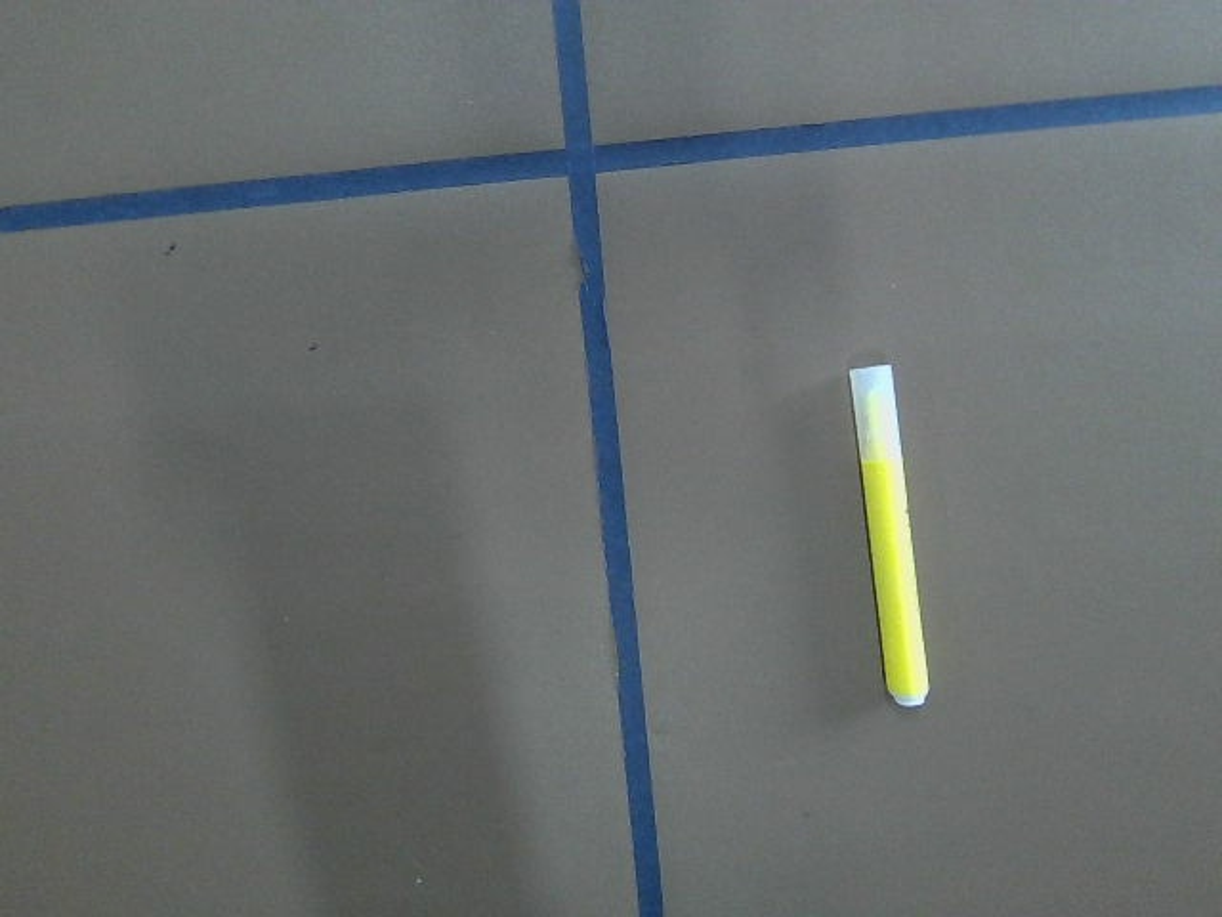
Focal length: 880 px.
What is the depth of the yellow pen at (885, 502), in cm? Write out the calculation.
Real size ≈ 13.3 cm
Edges: (870, 368), (910, 706)
Size in the image = √((910 - 870)² + (706 - 368)²) = 340 px
Distance from the camera = focal length · real size / size in the image = 880 · 13.3 / 340 = 34.4 cm
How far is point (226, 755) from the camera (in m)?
0.354
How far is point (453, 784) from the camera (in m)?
0.356
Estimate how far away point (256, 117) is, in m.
0.333
